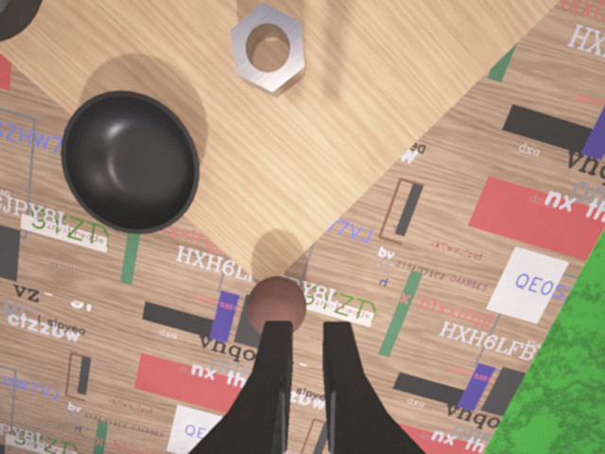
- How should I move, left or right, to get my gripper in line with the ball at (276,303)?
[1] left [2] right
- [1]
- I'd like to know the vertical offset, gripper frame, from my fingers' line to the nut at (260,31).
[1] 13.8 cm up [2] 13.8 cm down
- [1]
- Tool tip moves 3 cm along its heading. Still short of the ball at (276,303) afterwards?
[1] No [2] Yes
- [2]
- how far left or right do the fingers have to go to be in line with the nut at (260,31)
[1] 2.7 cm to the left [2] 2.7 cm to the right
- [1]
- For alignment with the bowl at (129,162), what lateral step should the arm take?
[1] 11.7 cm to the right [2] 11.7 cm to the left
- [2]
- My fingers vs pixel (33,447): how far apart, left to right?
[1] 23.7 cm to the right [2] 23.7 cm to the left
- [2]
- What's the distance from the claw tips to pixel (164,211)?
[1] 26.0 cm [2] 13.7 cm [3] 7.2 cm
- [2]
